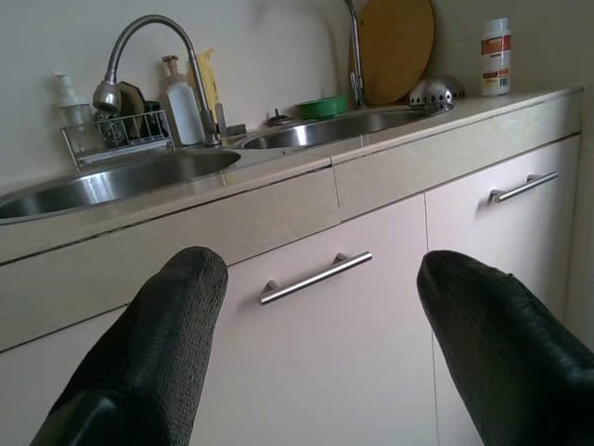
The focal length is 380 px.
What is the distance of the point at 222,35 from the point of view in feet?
2.81

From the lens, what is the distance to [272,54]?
36.35 inches

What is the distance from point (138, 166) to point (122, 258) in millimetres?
482

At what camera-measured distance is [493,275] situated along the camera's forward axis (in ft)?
0.25

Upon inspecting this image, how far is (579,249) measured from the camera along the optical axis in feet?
2.40

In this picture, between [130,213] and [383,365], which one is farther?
[383,365]

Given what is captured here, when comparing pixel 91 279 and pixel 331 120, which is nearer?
pixel 91 279

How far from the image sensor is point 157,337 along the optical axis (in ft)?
0.20

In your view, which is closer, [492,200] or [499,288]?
[499,288]

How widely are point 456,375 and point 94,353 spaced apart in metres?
0.07

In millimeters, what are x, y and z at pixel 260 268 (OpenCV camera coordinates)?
(-41, 47, 395)

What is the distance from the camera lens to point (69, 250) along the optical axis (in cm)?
29.8

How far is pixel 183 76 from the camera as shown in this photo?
0.80 m

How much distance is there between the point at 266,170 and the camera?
0.40 metres

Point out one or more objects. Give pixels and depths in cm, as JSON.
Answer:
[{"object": "door handle", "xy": [316, 277], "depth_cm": 41.2}]

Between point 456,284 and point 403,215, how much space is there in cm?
41.6

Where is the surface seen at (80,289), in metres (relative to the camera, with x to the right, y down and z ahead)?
(-0.180, 0.054, 0.308)

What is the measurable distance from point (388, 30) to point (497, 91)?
1.140ft
